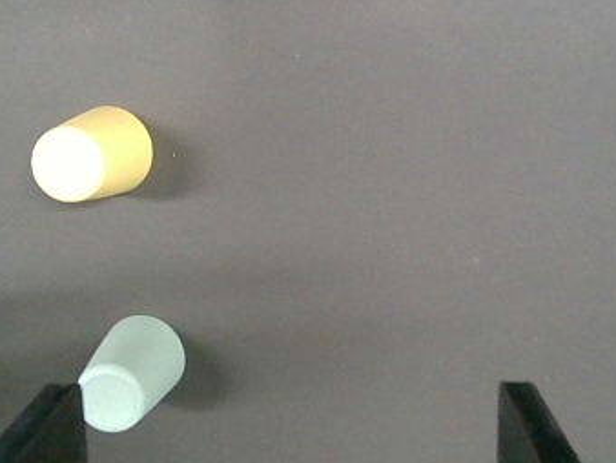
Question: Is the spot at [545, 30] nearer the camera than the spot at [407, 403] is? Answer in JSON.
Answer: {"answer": true}

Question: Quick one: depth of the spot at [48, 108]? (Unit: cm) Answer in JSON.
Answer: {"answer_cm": 59.8}

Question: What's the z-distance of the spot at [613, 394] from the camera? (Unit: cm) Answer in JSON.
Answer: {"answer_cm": 61.6}

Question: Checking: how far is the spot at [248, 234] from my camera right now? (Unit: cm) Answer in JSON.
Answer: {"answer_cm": 61.0}

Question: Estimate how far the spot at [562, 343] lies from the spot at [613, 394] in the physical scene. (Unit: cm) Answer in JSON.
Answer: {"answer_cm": 6.4}

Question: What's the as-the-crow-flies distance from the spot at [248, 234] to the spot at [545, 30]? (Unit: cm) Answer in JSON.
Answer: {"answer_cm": 29.7}

